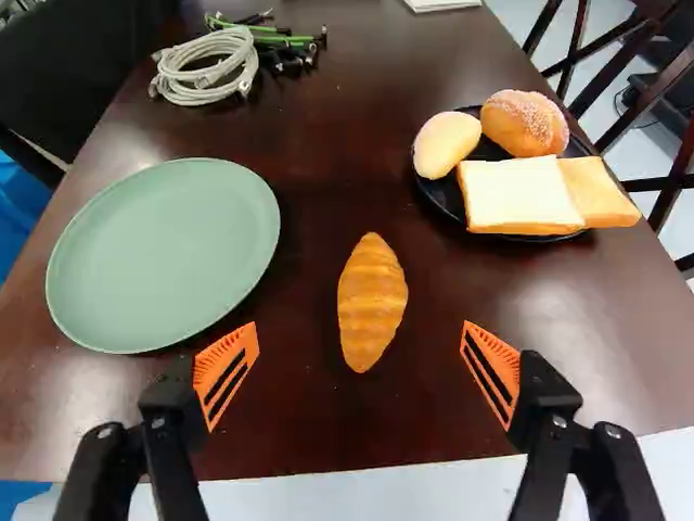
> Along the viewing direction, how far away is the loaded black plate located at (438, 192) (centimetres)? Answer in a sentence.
The depth of the loaded black plate located at (438, 192) is 33.1 cm.
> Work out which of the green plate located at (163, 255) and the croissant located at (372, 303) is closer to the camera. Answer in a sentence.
Checking the green plate located at (163, 255) against the croissant located at (372, 303), the one with less depth is the croissant.
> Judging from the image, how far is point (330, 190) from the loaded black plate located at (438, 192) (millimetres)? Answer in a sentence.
The segment joining point (330, 190) and the loaded black plate located at (438, 192) has a length of 141 mm.
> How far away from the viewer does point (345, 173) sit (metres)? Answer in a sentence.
From the lens, point (345, 173) is about 0.361 m away.
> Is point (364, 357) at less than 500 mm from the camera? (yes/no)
Yes.
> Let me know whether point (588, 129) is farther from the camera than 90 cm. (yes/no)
Yes.
